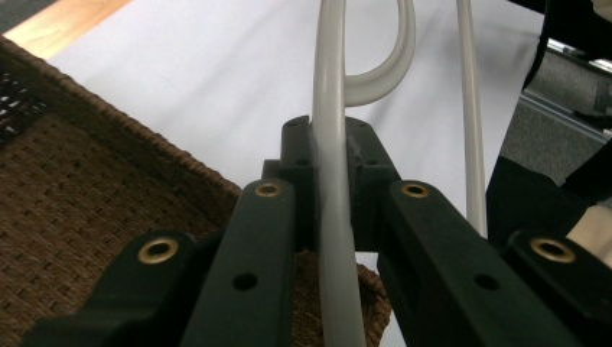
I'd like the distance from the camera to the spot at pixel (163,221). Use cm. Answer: Its depth is about 28.7 cm.
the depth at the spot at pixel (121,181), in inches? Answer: Around 11.8 in.
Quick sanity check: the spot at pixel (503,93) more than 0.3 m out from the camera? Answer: Yes.
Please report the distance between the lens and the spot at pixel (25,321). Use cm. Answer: It's about 24.4 cm away.
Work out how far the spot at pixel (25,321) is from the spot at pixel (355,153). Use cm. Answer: Somewhere around 30.3 cm.
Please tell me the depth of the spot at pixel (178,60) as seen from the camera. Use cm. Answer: I'd estimate 37.7 cm.
